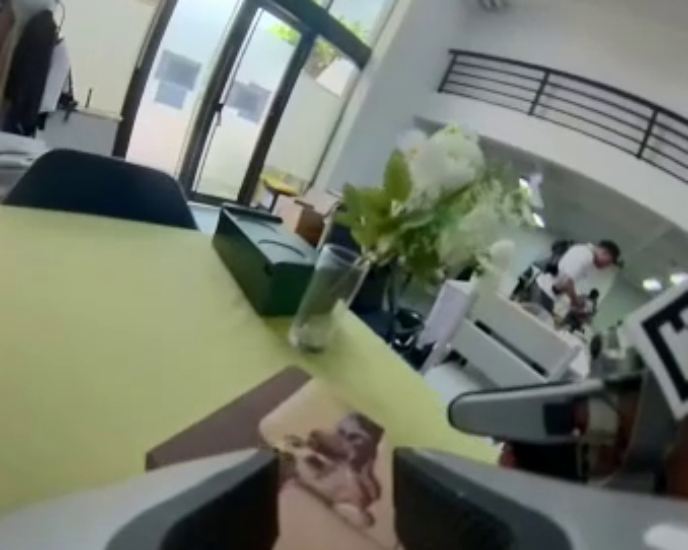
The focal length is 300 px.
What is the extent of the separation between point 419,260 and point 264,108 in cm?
380.4

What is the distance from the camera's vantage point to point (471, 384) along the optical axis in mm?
1083

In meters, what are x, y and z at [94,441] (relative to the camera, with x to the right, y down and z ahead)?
(-0.172, 0.113, 0.154)

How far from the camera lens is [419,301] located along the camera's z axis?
4.502 meters

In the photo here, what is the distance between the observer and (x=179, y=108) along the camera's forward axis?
2729mm

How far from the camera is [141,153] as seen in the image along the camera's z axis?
105.77 inches

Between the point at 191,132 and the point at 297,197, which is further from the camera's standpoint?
the point at 297,197

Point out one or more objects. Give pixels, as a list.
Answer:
- balcony railing [630, 122]

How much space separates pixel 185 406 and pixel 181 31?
3.567 metres

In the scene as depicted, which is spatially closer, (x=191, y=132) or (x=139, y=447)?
(x=139, y=447)

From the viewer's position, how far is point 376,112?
4.113m

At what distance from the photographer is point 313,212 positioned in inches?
132.70

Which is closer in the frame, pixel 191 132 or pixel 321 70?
pixel 191 132

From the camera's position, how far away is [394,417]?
0.330 meters

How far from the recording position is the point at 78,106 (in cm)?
177.8

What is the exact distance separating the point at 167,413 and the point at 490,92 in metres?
5.338

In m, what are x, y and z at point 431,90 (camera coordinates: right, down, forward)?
(1.440, -3.042, 4.569)

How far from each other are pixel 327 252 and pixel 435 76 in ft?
17.841
